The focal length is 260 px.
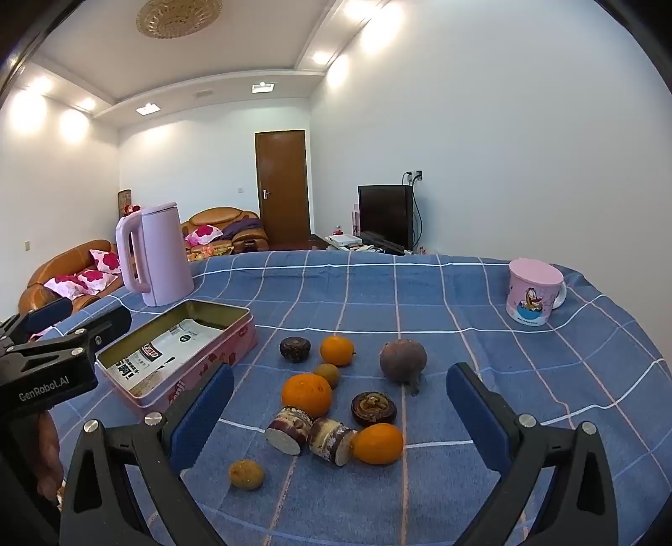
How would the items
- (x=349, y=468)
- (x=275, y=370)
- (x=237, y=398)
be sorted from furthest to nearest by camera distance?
(x=275, y=370)
(x=237, y=398)
(x=349, y=468)

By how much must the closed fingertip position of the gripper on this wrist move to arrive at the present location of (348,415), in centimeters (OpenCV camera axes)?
(0.8, 8.2, 9.2)

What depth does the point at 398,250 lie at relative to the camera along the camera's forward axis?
1739 millimetres

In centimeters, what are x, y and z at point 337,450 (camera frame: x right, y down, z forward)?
(-0.1, 11.7, 16.1)

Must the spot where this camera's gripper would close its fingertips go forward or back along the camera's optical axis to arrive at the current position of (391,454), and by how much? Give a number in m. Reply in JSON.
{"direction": "forward", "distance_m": 0.033}

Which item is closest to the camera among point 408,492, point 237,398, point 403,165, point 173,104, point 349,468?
point 408,492

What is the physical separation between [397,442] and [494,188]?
1.318 m

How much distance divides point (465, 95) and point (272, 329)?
153.6 cm

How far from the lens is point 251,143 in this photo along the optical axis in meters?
3.685

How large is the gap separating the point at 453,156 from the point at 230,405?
1584 millimetres

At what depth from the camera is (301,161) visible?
409.5 cm

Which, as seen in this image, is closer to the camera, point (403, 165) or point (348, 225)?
point (403, 165)

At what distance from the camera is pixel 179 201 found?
139.63 inches

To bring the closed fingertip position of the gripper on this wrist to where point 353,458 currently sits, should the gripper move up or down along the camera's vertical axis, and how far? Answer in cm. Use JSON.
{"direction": "down", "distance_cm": 9.9}

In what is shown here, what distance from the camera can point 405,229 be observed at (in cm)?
166.8

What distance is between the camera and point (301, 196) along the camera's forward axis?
431.4 centimetres

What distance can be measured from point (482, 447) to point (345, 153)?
10.218 feet

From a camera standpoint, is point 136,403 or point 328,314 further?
point 328,314

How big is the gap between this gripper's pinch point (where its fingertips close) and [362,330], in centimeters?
23.7

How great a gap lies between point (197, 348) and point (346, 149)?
2908 millimetres

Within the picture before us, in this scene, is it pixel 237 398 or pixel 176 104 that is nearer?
pixel 237 398

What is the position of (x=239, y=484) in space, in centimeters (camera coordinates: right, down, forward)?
(-7.3, 14.3, 13.9)

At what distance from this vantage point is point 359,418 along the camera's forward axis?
203 mm

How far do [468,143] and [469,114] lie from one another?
180 millimetres

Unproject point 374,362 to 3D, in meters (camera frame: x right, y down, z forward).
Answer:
(0.042, 0.086, 0.294)

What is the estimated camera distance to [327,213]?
370.2cm

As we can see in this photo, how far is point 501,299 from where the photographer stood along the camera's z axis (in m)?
0.410
